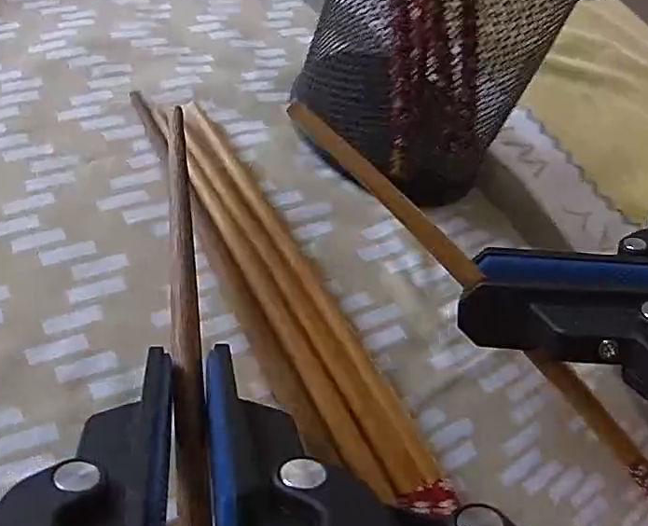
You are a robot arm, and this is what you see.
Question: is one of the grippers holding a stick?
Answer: yes, there's a stick held between the jaws.

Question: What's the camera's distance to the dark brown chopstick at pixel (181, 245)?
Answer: 0.15 m

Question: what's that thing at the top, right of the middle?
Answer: a dark mesh holder

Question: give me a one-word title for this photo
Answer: chopsticks

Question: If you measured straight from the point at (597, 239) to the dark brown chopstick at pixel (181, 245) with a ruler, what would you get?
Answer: 0.18 m

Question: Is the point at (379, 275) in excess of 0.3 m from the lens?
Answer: no

